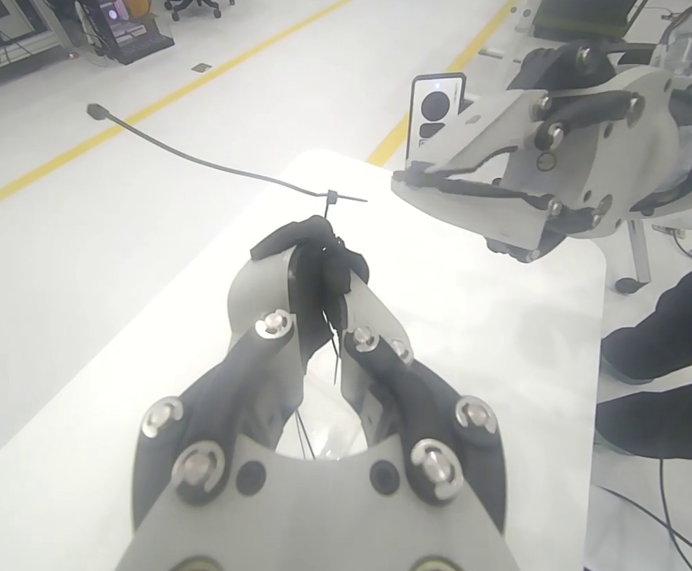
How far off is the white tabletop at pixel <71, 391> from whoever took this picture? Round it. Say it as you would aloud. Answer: forty centimetres
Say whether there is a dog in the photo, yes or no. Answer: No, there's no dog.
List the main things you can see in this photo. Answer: There are two robot grippers, a white table, a dark cable tie-like strip, yellow floor lines, a person's legs and some equipment in the background.
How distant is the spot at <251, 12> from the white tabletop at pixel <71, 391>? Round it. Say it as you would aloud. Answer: three hundred sixty-four centimetres
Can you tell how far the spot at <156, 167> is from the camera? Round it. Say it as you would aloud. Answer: one hundred fifty-five centimetres
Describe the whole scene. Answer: A gripper with pale and black parts reaches over a white table, with a thin dark strip at its fingertips. A second, similar gripper comes in from the right. Beyond the table is a pale floor marked with yellow lines, with equipment in the background and someone's dark-clothed legs at the right.
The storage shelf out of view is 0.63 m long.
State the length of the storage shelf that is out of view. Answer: The storage shelf is 0.63 m long.
